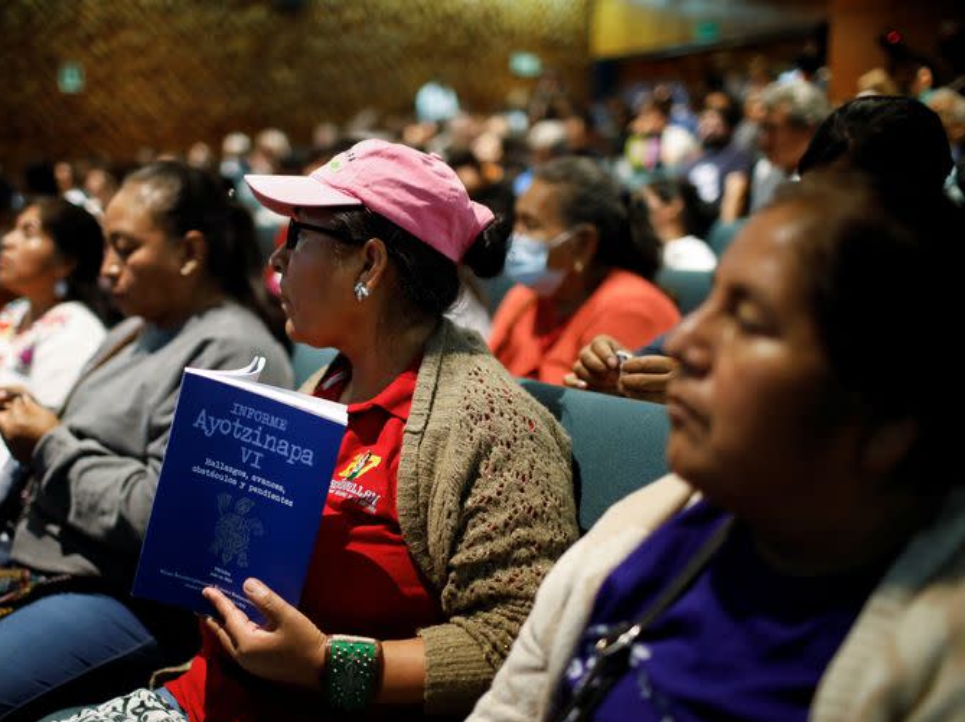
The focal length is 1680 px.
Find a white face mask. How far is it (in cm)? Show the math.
Position in the image: (534, 263)
Edges: (517, 234), (553, 293)
Size in pixels = √((553 - 517)² + (293 - 234)²) = 69 px
Physical size ≈ 11.9 cm
Distance = focal length · physical size / size in pixels = 1680 · 11.9 / 69 = 289.7 cm
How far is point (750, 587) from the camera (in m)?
1.393
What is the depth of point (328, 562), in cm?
177.4
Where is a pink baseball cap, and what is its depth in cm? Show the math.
Position in the image: (385, 193)
Edges: (244, 176), (489, 211)
Size in pixels = √((489 - 244)² + (211 - 176)²) = 247 px
Physical size ≈ 27.3 cm
Distance = focal length · physical size / size in pixels = 1680 · 27.3 / 247 = 185.7 cm
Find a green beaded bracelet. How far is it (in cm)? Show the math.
Position in the image: (351, 672)
Edges: (348, 711), (354, 636)
Size in pixels = √((354 - 348)² + (711 - 636)²) = 75 px
Physical size ≈ 7.5 cm
Distance = focal length · physical size / size in pixels = 1680 · 7.5 / 75 = 168.0 cm
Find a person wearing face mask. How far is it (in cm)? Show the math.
Position in the image: (576, 273)
Edges: (550, 382), (602, 169)
Size in pixels = √((602 - 550)² + (382 - 169)²) = 219 px
Physical size ≈ 36.9 cm
Distance = focal length · physical size / size in pixels = 1680 · 36.9 / 219 = 283.1 cm
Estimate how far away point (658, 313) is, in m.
2.693
